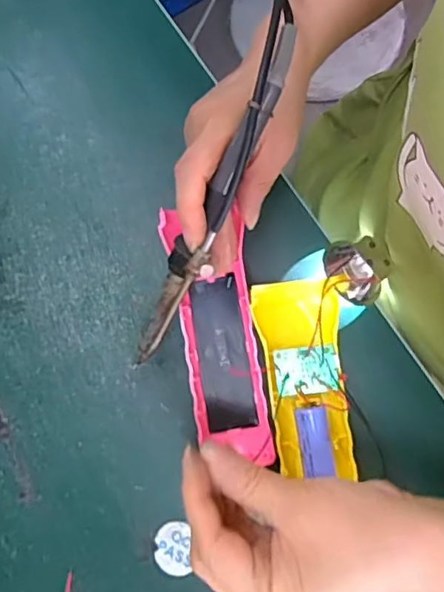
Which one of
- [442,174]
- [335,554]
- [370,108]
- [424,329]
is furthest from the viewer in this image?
[370,108]

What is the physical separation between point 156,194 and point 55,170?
74mm

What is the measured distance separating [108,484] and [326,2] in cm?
31.8

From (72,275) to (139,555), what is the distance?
16.9 centimetres

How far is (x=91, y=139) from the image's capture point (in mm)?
370

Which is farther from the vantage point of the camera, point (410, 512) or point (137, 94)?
point (137, 94)

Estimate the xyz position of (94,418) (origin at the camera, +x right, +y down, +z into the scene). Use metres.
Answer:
(-0.079, 0.072, 0.358)

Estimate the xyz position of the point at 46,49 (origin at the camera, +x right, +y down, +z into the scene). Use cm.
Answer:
(-13.0, -18.3, 37.5)

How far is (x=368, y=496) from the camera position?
0.886 feet

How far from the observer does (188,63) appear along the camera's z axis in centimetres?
37.2

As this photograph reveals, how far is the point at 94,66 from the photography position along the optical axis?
1.234 feet

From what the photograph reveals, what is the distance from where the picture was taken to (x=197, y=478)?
273mm

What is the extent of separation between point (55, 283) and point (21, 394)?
7.1 centimetres

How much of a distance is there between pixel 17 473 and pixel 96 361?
0.079m

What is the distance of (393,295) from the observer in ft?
1.191

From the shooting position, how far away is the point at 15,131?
0.373m

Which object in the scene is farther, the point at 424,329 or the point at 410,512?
the point at 424,329

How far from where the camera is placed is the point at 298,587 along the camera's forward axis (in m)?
0.250

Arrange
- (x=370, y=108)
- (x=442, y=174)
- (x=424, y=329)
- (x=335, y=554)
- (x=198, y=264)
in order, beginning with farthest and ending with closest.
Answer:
(x=370, y=108)
(x=424, y=329)
(x=198, y=264)
(x=335, y=554)
(x=442, y=174)

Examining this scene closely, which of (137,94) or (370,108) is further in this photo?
(370,108)

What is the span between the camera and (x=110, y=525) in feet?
1.157

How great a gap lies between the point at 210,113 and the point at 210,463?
0.574 ft

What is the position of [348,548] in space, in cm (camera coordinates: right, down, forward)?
(5.3, 10.2, 25.6)
